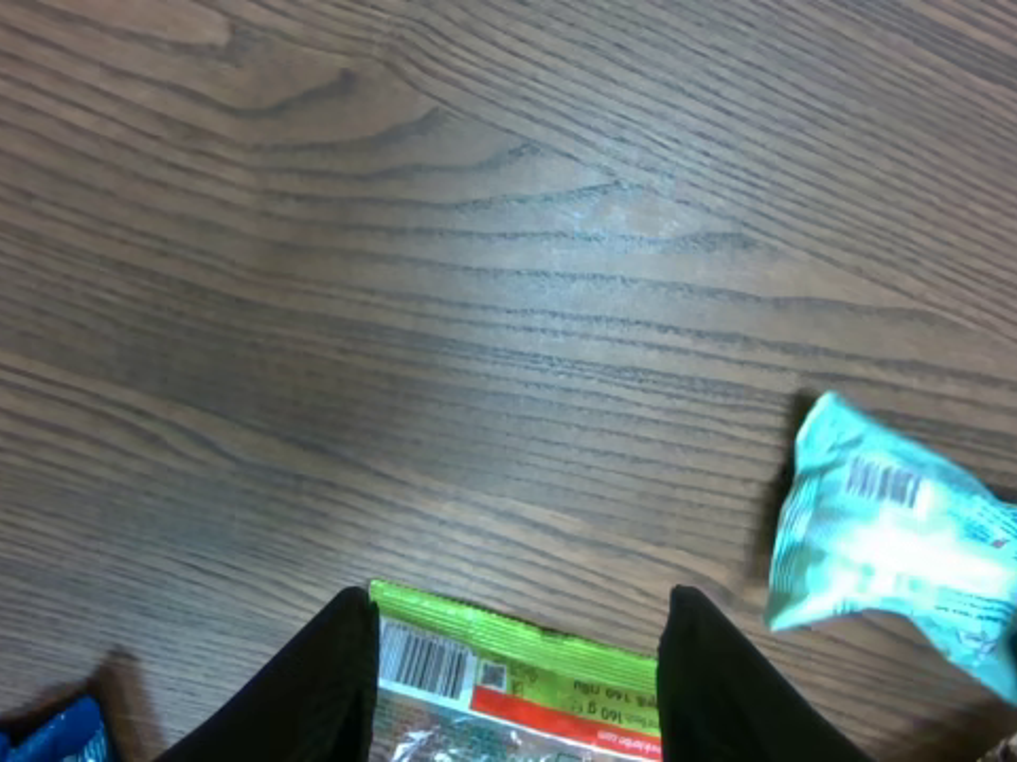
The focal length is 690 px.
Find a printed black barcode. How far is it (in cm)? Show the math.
Pixel: (424, 659)
Endpoints: (414, 687), (429, 634)
Apparent size = √((429 - 414)² + (687 - 634)²) = 55 px
Actual size ≈ 1.8 cm
Depth = focal length · actual size / apparent size = 690 · 1.8 / 55 = 22.6 cm
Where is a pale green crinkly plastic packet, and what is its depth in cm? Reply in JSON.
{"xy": [903, 542], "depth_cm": 25.4}
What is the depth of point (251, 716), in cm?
6.1
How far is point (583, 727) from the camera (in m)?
0.247
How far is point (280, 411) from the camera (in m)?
0.236
